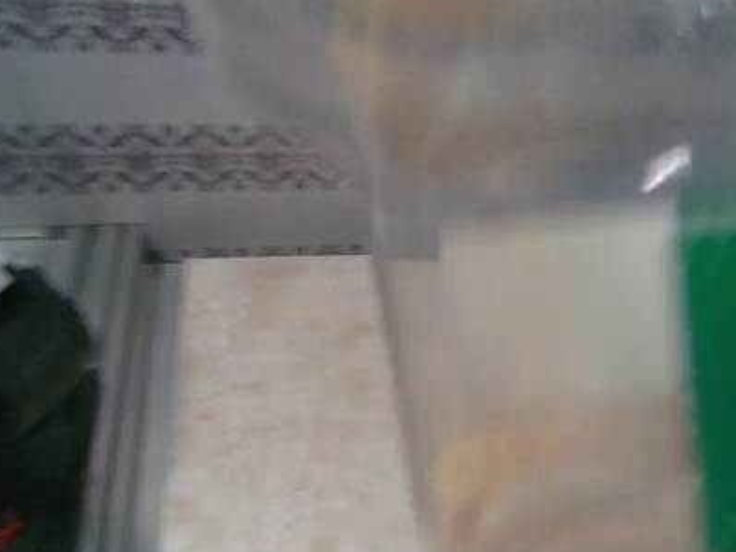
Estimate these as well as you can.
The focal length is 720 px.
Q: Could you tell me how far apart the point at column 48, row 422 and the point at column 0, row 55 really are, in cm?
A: The distance is about 35.0 cm.
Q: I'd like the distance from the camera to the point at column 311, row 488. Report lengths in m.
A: I'd estimate 0.481 m.
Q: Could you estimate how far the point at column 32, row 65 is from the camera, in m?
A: That's 0.636 m.
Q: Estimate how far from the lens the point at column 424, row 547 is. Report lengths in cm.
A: 44.6 cm.
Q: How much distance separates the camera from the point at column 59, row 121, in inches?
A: The point at column 59, row 121 sits about 26.3 in away.
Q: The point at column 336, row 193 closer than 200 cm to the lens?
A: yes
